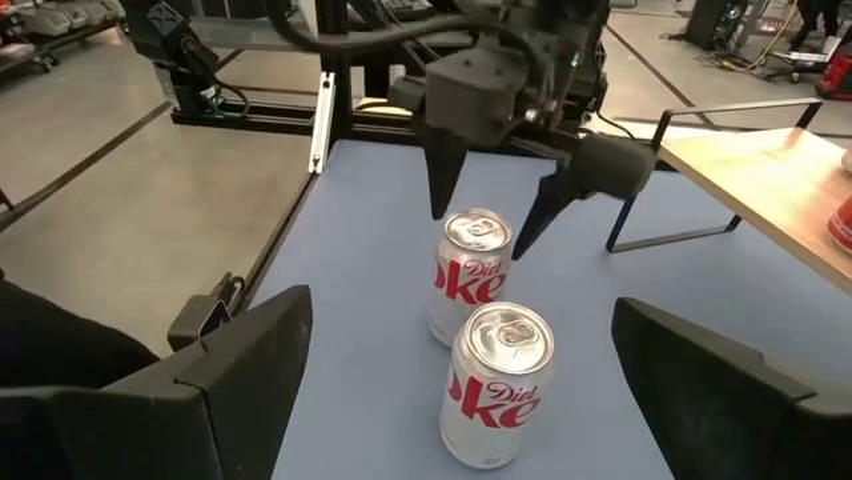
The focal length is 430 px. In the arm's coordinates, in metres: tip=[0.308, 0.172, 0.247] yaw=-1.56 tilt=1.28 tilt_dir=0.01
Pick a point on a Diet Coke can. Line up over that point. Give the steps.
Diet Coke can: at (473, 272)
Where the gripper would land: below the picture
Offset right in the picture ≈ 0.024 m
Offset up in the picture ≈ 0.180 m
Picture right, in the arm's axes = (cos(yaw), sin(yaw)) = (cos(-1.56), sin(-1.56)) = (0.011, -1.000)
Picture up, in the arm's axes = (-sin(yaw), cos(yaw)) = (1.000, 0.011)
Move = offset right × picture right + offset up × picture up = 0.024 × (0.011, -1.000) + 0.180 × (1.000, 0.011) = (0.180, -0.022) m
Target = tip + move = (0.308, 0.172) + (0.180, -0.022) = (0.488, 0.150) m
Distance to move = √(0.180² + (-0.022)²) = 0.181 m
Lined up before the move (within 0.02 m)? 0.181 ≥ 0.02, so no
